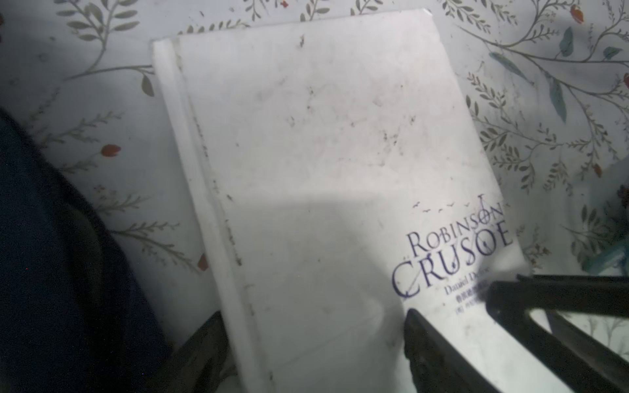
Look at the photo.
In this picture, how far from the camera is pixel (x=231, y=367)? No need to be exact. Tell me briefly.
Close to 10 cm.

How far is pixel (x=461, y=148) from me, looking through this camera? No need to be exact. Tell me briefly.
Depth: 12 cm.

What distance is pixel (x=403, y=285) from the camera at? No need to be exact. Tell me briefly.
10 cm.

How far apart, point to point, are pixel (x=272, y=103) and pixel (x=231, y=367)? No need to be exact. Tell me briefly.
Roughly 11 cm.

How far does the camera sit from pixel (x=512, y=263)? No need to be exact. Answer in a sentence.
The depth is 12 cm.

